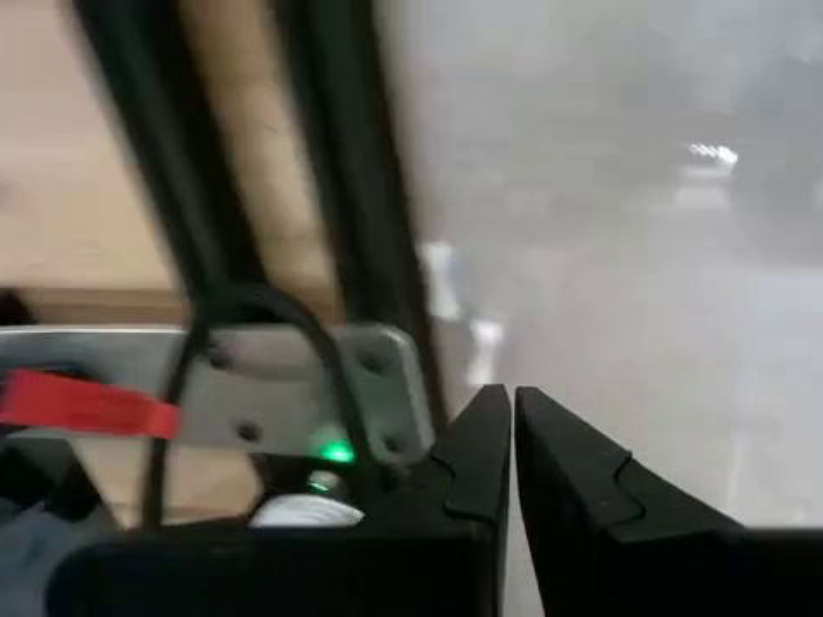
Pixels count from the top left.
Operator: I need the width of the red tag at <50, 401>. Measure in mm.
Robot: Around 13 mm across.
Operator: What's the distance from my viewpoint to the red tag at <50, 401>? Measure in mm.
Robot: Looks like 146 mm.
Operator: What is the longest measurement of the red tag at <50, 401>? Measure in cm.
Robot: I'd say 4.9 cm.
